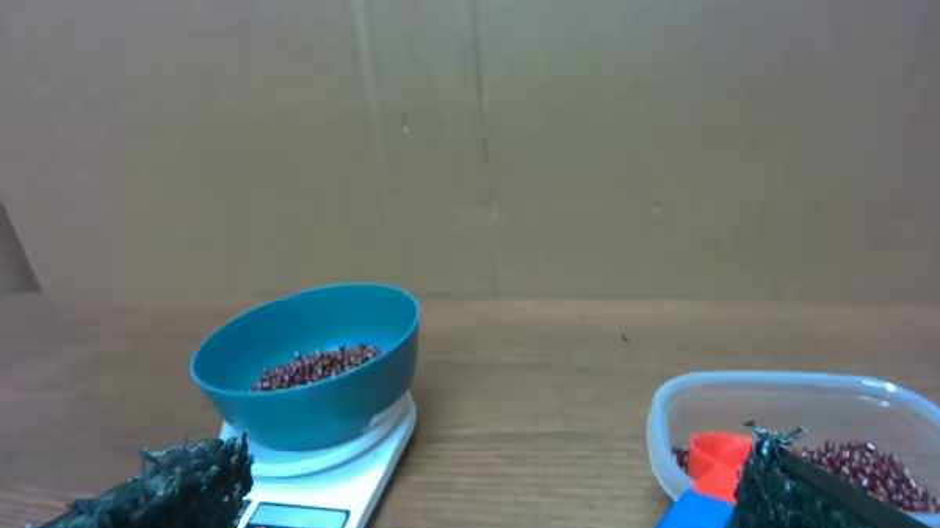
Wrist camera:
Move the end effector until it points at the scale near (368, 469) — how far in each direction, sideways and vertical?
A) left 0.091 meters; down 0.197 meters B) left 0.091 meters; up 0.197 meters C) right 0.091 meters; down 0.197 meters D) right 0.091 meters; up 0.197 meters
A

Straight-line distance, gripper fingertips to the tub near (815, 398)?
A) 0.304 meters B) 0.069 meters C) 0.145 meters
A

Does the end effector have to travel left to line up with the bowl near (320, 398)?
A) Yes B) No
A

